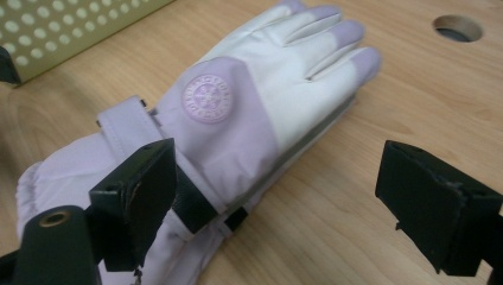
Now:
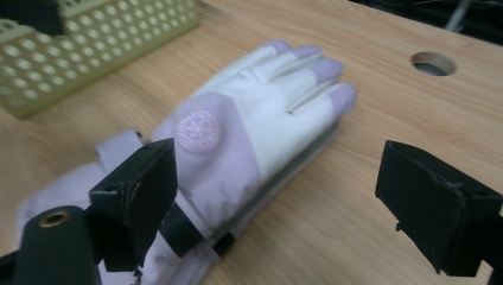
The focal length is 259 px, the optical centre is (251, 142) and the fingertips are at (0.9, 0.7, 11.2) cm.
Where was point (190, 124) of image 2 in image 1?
[199, 90]
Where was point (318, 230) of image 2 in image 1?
[333, 205]
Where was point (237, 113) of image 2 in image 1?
[251, 79]
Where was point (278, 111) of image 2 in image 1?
[296, 77]
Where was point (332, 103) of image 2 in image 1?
[355, 69]
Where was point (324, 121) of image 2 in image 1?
[346, 89]
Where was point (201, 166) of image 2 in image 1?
[212, 137]
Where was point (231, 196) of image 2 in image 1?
[246, 169]
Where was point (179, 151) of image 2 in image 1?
[188, 121]
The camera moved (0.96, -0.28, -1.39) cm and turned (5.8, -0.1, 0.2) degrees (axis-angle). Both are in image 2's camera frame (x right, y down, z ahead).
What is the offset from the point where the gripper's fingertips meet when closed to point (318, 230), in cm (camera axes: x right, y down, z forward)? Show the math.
In image 1: (333, 205)
Lens distortion: small
With the camera's turn undone = (333, 205) rotated by (-5.8, 0.1, -0.2) degrees = (336, 233)
Shift in x = 336 - 318 = 18 px
Pixels from centre = 336 - 251 = 85 px
Depth = (focal length · move right - pixels from centre · move ahead) / shift = (259 · 0.96 - 85 · (-1.39)) / 18 = (248.64 - (-118.15)) / 18 = 366.79 / 18 = 20.4 cm
Right of the camera = (x - centre x) · depth / focal length = (318 - 251) · 20.4 / 259 = 5.3 cm
Down from the camera = (y - centre y) · depth / focal length = (230 - 142) · 20.4 / 259 = 6.9 cm
From the fingertips = (right, down, depth) - fingertips = (5.3, 6.9, 20.4) - (0.9, 0.7, 11.2) = (4.4, 6.2, 9.2) cm
Is that point where the fingertips would close? no
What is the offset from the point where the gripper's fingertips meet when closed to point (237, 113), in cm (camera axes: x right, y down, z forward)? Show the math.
In image 1: (251, 79)
Lens distortion: small
With the camera's turn undone = (251, 79) rotated by (-5.8, 0.1, -0.2) degrees = (251, 106)
Shift in x = 251 - 237 = 14 px
Pixels from centre = 251 - 251 = 0 px
Depth = (focal length · move right - pixels from centre · move ahead) / shift = (259 · 0.96 - 0 · (-1.39)) / 14 = (248.64 - 0) / 14 = 248.64 / 14 = 17.8 cm
Right of the camera = (x - centre x) · depth / focal length = (237 - 251) · 17.8 / 259 = -1.0 cm
Down from the camera = (y - centre y) · depth / focal length = (113 - 142) · 17.8 / 259 = -2.0 cm
From the fingertips = (right, down, depth) - fingertips = (-1.0, -2.0, 17.8) - (0.9, 0.7, 11.2) = (-1.9, -2.7, 6.6) cm
Is that point where the fingertips would close? no
